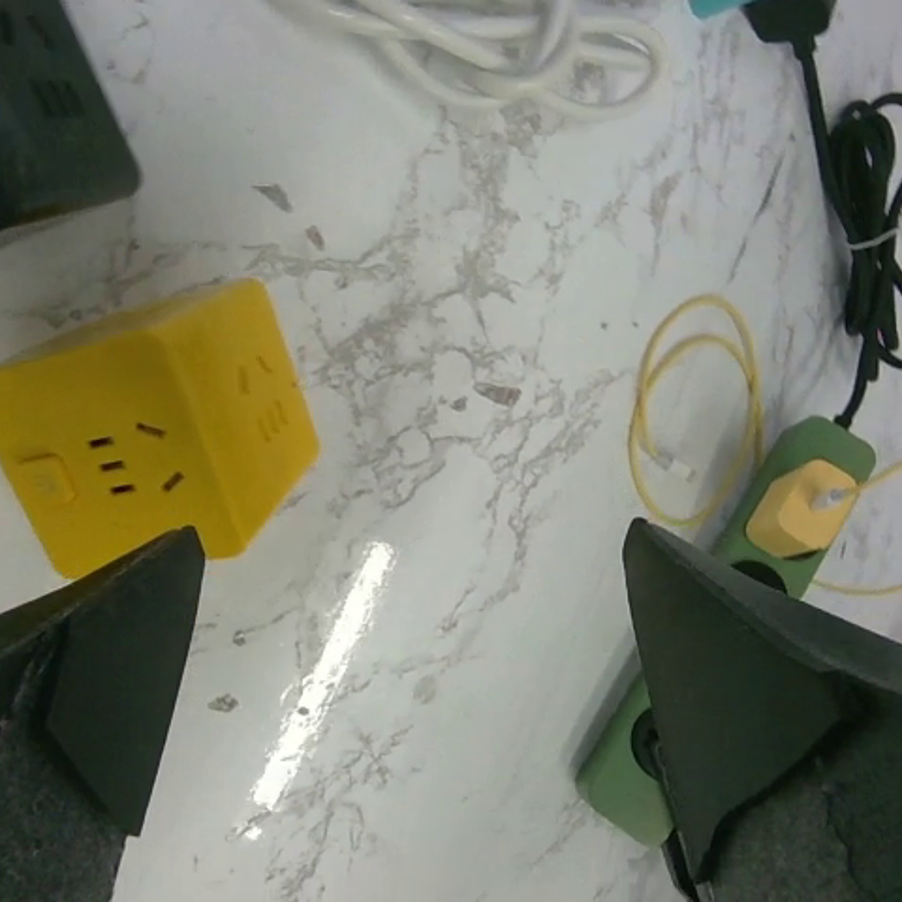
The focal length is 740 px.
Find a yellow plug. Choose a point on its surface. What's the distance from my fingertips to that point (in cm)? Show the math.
Where the fingertips would meet: pixel (410, 546), depth: about 14.9 cm
Yellow plug: pixel (158, 418), depth: about 16.8 cm
Ahead = object depth - fingertip depth = 16.8 - 14.9 = 1.9 cm
Right of the fingertips: about -5.8 cm
Down from the fingertips: about -2.7 cm
Straight-line distance = sqrt(ahead^2 + right^2 + down^2) = sqrt(1.9^2 + (-5.8)^2 + (-2.7)^2) = 6.7 cm
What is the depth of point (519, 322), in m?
0.324
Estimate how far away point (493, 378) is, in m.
0.320
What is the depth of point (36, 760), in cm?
8.6
